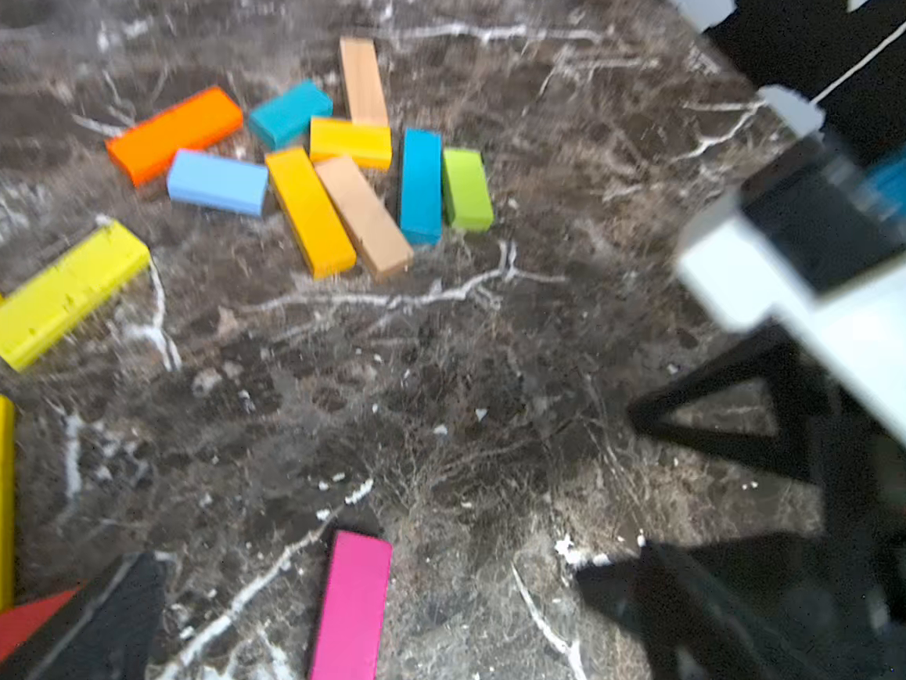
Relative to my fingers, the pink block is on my left.
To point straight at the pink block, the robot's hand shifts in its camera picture down.
